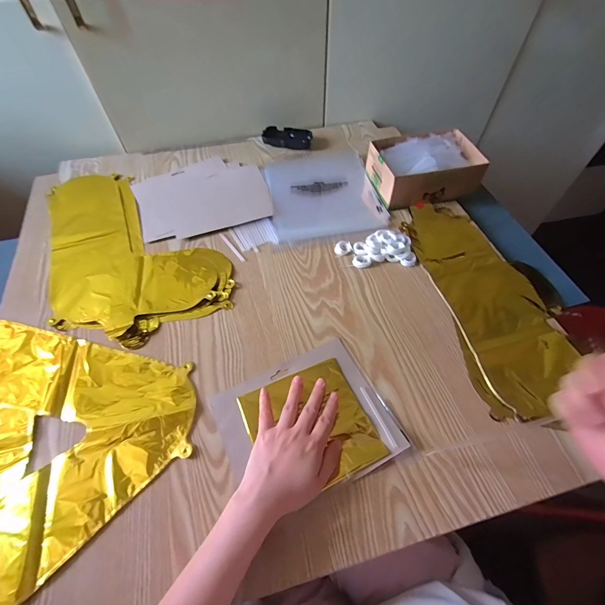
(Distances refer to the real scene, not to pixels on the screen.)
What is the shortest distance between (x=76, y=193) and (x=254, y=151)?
0.374 metres

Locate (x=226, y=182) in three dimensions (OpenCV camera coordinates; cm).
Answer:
(-15.6, -24.6, 66.4)

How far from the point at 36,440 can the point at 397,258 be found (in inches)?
21.94

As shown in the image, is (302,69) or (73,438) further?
(302,69)

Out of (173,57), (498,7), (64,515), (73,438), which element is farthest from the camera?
(498,7)

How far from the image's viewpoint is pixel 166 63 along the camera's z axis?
641mm

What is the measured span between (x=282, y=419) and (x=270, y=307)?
0.579 feet

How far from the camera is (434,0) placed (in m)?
0.761

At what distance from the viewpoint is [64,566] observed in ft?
1.060

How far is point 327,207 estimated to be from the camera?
629mm

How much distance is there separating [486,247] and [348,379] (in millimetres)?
350

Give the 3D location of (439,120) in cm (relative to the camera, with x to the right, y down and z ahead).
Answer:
(41.8, -55.4, 98.5)

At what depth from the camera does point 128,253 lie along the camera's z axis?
1.839 ft

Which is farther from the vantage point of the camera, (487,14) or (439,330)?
(487,14)

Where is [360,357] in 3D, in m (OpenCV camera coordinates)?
(0.081, 0.076, 0.449)

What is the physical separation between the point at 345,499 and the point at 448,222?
0.476 m

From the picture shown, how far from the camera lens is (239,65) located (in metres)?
0.680

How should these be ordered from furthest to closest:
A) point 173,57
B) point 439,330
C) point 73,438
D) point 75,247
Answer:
point 173,57, point 75,247, point 439,330, point 73,438

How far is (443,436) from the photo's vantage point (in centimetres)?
39.0

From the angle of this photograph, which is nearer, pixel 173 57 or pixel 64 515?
pixel 64 515

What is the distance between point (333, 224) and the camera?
0.618m

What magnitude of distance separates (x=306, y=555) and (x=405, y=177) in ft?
1.830

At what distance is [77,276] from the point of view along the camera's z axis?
528 mm
